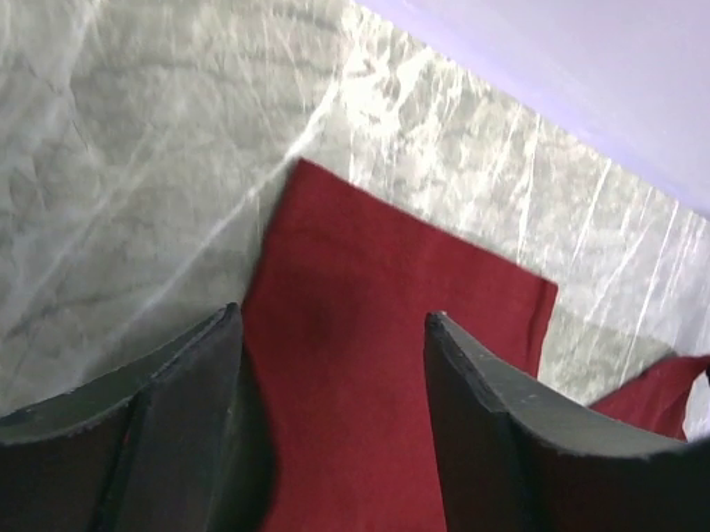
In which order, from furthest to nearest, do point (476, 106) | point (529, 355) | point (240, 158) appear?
point (529, 355) > point (476, 106) > point (240, 158)

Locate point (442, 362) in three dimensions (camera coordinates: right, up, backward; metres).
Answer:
(0.019, -0.022, -0.122)

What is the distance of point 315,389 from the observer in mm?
180

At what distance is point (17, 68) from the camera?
0.106 metres

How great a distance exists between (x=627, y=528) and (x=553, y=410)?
1.37 inches

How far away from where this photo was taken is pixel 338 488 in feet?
0.650

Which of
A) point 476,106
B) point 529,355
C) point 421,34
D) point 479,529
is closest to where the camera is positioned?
point 479,529

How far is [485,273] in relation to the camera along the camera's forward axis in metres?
0.241

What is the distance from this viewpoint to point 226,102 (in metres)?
0.139

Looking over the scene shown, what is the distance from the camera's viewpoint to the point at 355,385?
0.637ft

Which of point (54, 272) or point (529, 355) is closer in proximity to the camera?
point (54, 272)

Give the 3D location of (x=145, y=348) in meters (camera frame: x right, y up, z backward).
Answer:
(-0.053, -0.021, -0.137)

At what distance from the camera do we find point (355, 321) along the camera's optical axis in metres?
0.188

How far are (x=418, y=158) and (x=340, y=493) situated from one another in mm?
125

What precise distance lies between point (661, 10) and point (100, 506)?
0.171 metres

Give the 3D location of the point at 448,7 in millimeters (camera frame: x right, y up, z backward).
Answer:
(30, 81, -169)

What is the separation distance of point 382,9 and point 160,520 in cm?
15.2

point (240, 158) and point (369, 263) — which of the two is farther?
point (369, 263)

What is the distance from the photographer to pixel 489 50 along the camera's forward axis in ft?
0.647

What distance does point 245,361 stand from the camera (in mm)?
160

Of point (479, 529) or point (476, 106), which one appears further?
point (476, 106)

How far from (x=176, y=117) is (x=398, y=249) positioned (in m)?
0.093

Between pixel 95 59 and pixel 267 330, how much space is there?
85 millimetres
